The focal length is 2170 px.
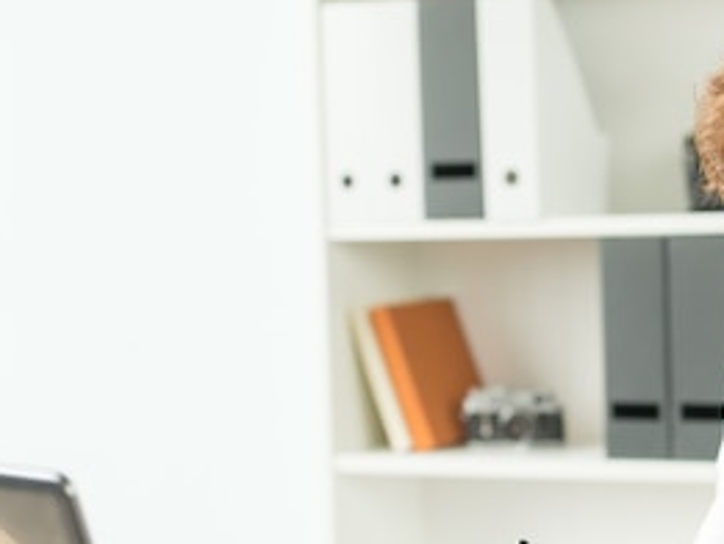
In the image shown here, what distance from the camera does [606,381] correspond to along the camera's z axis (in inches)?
119

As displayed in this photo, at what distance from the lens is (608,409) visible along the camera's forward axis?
3.04 meters

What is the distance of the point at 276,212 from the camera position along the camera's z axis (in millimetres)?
3693

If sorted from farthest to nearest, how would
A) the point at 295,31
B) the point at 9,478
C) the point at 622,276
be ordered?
the point at 295,31 → the point at 622,276 → the point at 9,478

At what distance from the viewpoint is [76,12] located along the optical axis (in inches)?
152

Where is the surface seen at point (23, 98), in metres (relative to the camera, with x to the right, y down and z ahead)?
(-0.59, -0.30, 3.92)

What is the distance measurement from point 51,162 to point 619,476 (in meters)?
1.36

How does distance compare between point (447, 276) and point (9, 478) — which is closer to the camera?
point (9, 478)

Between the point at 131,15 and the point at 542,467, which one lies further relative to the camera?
the point at 131,15

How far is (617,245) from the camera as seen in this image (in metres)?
3.02

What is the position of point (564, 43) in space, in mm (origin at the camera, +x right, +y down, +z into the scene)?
(291, -330, 3129)

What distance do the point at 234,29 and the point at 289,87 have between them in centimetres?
15

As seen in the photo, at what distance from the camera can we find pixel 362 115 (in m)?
3.16

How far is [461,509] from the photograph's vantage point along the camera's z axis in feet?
11.2

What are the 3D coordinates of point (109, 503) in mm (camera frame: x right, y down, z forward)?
(-444, 409, 3886)

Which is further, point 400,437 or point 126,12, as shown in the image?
point 126,12

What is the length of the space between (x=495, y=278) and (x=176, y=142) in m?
0.70

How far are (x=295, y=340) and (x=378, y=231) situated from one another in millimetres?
592

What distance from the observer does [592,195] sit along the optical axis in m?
3.18

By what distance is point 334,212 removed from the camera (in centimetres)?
320

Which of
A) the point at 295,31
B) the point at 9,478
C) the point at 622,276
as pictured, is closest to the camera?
the point at 9,478

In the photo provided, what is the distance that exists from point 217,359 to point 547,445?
0.75m

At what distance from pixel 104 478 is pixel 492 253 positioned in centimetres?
92
